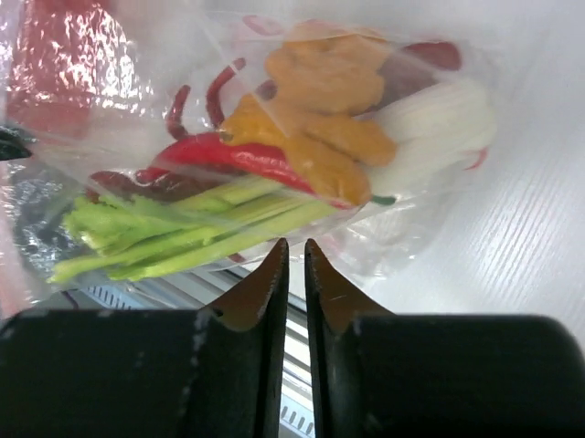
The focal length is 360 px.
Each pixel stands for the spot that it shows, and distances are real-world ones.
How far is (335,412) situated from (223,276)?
1.184ft

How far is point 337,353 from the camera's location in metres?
0.046

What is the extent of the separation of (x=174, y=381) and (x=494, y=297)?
33.6cm

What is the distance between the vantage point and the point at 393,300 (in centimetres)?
34.3

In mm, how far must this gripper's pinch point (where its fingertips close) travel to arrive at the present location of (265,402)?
75

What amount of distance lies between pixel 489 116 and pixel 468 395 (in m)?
0.310

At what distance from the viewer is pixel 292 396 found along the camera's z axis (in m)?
0.403

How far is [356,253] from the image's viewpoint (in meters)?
0.340

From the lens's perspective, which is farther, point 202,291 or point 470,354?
point 202,291

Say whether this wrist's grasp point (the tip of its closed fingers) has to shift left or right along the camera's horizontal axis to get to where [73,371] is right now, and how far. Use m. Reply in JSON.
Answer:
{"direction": "left", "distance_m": 0.018}

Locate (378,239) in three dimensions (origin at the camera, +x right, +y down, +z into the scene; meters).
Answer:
(0.076, 0.016, 0.330)

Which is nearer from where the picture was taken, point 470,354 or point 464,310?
point 470,354

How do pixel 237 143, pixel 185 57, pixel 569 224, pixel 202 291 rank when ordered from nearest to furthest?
1. pixel 237 143
2. pixel 569 224
3. pixel 185 57
4. pixel 202 291

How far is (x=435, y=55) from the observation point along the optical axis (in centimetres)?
29.2

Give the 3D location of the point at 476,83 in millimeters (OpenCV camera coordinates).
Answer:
(146, -112, 287)

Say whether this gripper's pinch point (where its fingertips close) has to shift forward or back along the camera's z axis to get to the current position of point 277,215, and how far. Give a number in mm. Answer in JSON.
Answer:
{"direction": "forward", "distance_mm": 112}

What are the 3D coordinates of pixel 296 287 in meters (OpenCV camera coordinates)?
(0.000, 0.070, 0.380)

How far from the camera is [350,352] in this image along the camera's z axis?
0.045 m

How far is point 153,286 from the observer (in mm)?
455

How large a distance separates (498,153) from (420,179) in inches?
2.66

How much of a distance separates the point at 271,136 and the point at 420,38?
6.70 inches

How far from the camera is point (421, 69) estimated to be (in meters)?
0.287

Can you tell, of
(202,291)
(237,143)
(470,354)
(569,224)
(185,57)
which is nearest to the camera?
(470,354)

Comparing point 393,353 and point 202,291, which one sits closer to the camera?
point 393,353

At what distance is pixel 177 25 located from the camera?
355mm

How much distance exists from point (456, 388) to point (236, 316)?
0.053 m

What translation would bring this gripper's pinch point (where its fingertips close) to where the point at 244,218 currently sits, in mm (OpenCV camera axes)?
(-37, -19, 115)
